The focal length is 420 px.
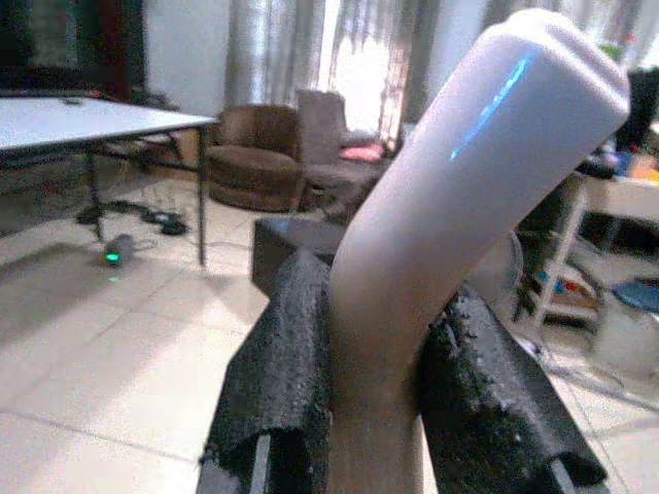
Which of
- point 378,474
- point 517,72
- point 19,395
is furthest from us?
point 19,395

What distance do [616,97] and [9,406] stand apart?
4.305 ft

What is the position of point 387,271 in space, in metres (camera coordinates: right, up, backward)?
(0.009, -0.005, -0.067)

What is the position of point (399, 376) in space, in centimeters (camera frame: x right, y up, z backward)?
(1.2, -2.4, -7.4)

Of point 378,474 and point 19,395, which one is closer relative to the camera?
point 378,474

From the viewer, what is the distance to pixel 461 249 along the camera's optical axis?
66 millimetres

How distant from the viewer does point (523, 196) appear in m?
0.065

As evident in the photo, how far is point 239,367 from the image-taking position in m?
0.062

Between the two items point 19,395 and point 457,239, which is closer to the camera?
point 457,239

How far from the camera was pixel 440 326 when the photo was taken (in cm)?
7.1

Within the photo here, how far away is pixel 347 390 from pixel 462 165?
4.5 cm

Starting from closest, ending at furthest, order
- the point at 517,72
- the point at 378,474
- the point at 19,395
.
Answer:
the point at 517,72, the point at 378,474, the point at 19,395

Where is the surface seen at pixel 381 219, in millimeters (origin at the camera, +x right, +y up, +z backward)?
(8, 4, -69)

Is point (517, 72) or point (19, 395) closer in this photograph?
point (517, 72)

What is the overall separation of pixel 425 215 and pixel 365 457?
49 mm

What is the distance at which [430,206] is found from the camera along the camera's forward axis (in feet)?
0.212

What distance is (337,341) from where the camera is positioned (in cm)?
7.5

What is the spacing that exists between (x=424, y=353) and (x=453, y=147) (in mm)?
35

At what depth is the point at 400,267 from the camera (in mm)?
67

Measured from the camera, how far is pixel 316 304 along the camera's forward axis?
0.074 metres

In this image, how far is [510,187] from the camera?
2.49 inches
